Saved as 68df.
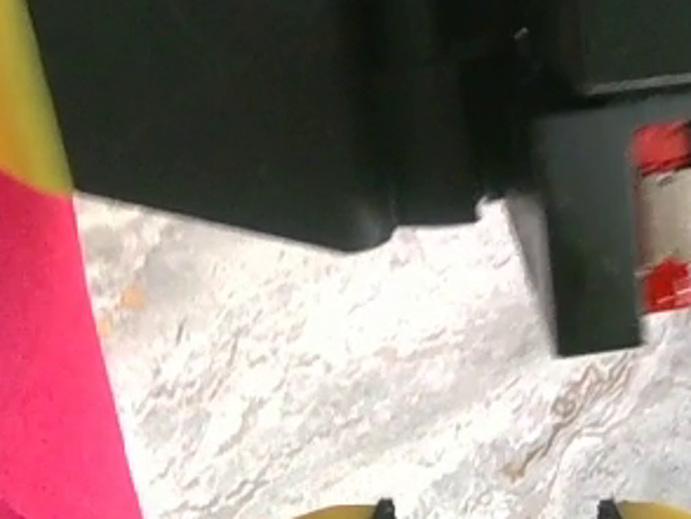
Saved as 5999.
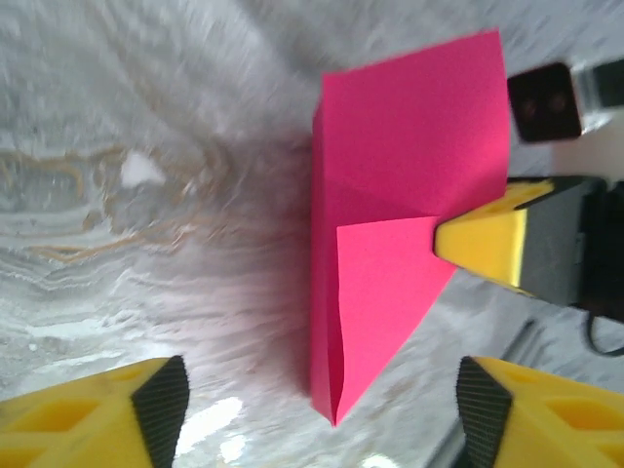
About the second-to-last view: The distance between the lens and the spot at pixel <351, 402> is 198 millimetres.
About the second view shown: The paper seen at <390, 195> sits 179 millimetres from the camera.
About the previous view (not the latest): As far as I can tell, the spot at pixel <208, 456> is 172 millimetres from the camera.
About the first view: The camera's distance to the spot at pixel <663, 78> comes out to 73 millimetres.
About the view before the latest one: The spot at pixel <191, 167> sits 104 millimetres from the camera.
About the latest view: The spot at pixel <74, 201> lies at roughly 167 millimetres from the camera.
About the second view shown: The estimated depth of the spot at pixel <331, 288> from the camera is 174 millimetres.
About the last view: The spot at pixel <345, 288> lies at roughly 171 millimetres from the camera.
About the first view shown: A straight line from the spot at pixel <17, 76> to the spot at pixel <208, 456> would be 89 millimetres long.
